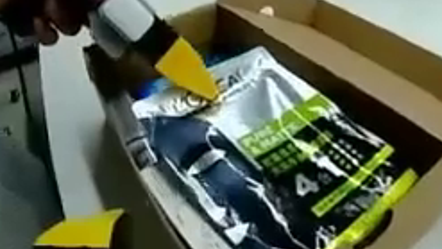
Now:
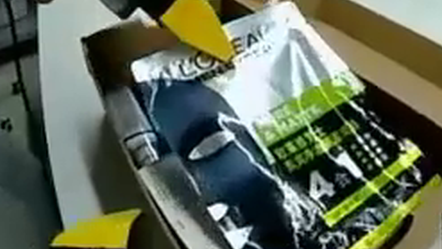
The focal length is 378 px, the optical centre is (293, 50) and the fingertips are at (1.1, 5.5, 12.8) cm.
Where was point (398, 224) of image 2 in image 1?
[379, 218]
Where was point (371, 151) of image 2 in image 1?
[347, 153]
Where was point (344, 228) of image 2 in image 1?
[331, 219]
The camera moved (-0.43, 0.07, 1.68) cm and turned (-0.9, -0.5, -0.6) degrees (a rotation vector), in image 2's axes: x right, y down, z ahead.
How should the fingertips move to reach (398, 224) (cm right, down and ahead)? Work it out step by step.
Match in image 1: (379, 218)
Lens distortion: too large to triangulate
Depth by eye: about 16.0 cm
Right of the camera: about 4.9 cm
Down from the camera: about 8.2 cm
From the fingertips = (right, down, depth) - fingertips = (4.9, 8.2, 16.0) - (1.1, 5.5, 12.8) = (3.8, 2.7, 3.2) cm
If I closed now, would that point be between the fingertips? no
